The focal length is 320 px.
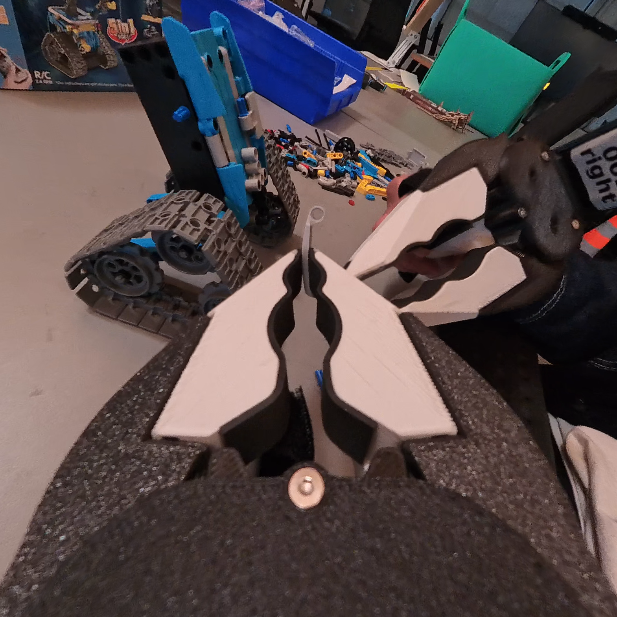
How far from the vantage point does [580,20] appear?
14.008 feet

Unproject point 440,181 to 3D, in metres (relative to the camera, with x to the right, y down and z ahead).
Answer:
(0.066, -0.064, 0.153)

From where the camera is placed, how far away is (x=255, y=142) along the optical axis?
198mm

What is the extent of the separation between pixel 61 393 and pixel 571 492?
15.37 inches

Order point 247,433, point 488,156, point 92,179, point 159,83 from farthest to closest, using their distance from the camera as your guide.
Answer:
point 92,179 → point 488,156 → point 159,83 → point 247,433

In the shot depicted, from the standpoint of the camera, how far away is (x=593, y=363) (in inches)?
12.53

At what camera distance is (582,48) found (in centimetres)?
438.6

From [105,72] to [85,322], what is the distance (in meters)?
0.32

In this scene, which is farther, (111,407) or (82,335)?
(82,335)

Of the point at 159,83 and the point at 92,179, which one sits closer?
the point at 159,83

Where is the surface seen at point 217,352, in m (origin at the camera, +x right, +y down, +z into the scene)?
(-0.023, 0.011, 0.083)

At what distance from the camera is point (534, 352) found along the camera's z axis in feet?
1.01

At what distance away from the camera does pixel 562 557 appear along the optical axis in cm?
5.1

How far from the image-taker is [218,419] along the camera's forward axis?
0.07 meters

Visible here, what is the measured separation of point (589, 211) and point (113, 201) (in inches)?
12.97

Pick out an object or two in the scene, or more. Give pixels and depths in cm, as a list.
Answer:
- green folded sheet [480,85]: 111.0 cm
- blue bin [272,56]: 46.7 cm

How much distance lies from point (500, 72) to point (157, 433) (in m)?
1.51

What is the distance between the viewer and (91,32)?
0.981ft
